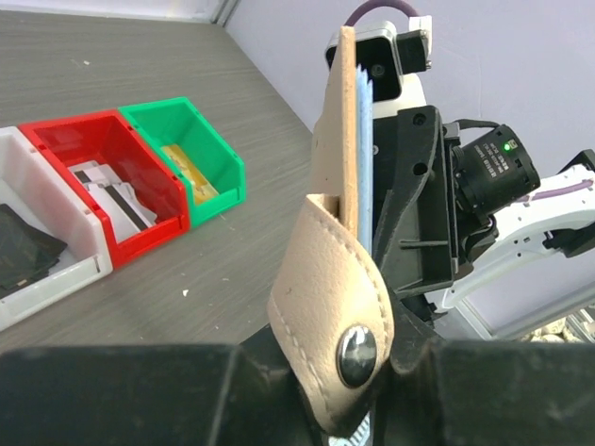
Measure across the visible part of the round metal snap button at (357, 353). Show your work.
Real span ≈ 1.2 cm
Opposite edges: (357, 325), (357, 387)
Span in pixels = 387 − 325 = 62 px
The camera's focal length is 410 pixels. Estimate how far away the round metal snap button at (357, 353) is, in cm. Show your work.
Depth = focal length × real span / span in pixels = 410 × 1.2 / 62 = 7.9 cm
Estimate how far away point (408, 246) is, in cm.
19.9
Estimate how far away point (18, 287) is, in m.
0.418
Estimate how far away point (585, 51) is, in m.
0.691
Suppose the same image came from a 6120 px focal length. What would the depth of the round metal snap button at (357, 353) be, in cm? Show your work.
Depth = focal length × real span / span in pixels = 6120 × 1.2 / 62 = 118.5 cm
